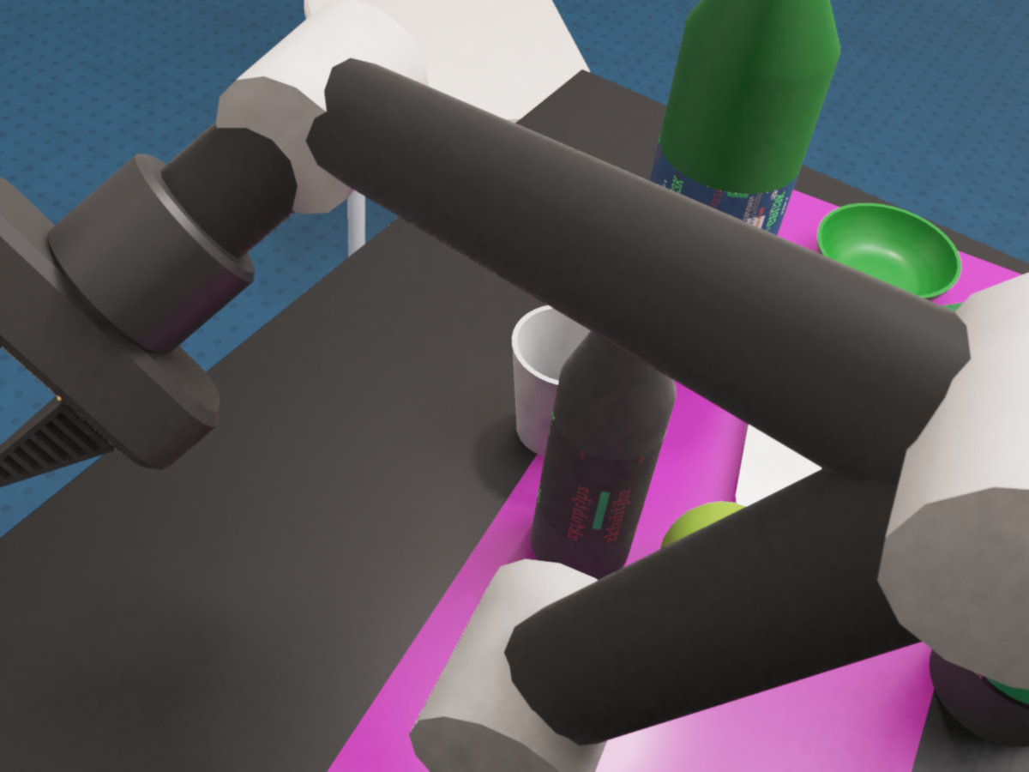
[INFO] the bowl @ 891,247 depth (from camera): 34.6in.
[INFO] the bottle @ 599,457–the bowl @ 891,247 distance: 16.7in.
[INFO] farther of the bottle @ 599,457 and pixel 427,245: Pixel 427,245.
